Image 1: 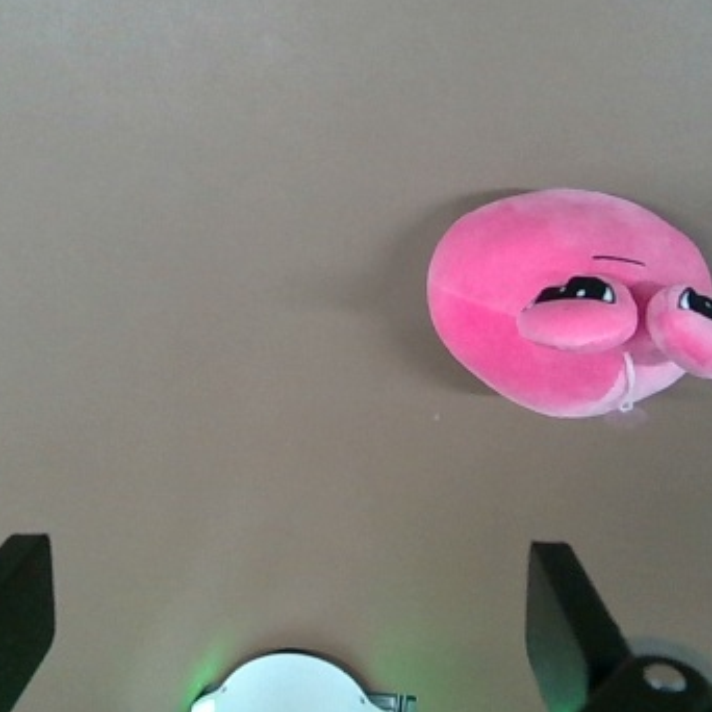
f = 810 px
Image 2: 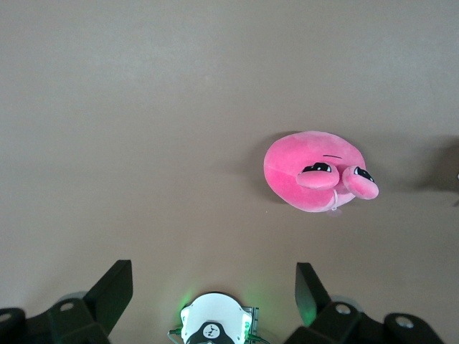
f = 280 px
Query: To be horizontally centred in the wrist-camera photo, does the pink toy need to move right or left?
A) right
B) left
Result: B)
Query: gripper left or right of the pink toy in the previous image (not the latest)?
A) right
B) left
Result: B)
